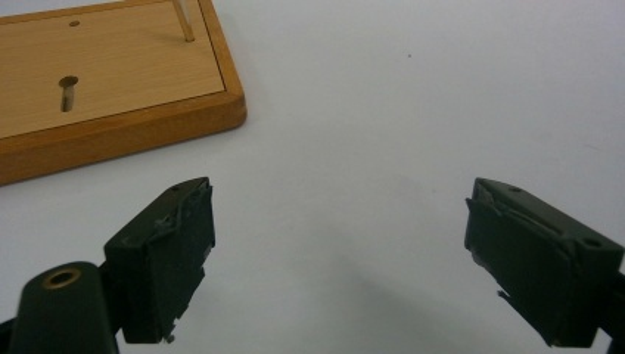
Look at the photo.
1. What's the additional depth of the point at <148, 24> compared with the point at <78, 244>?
5.7 centimetres
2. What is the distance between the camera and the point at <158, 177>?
16.3 centimetres
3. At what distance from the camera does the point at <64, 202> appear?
15.4 centimetres
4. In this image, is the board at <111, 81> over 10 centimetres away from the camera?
yes
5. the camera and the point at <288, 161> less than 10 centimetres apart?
no
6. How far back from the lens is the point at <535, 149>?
18.3 centimetres
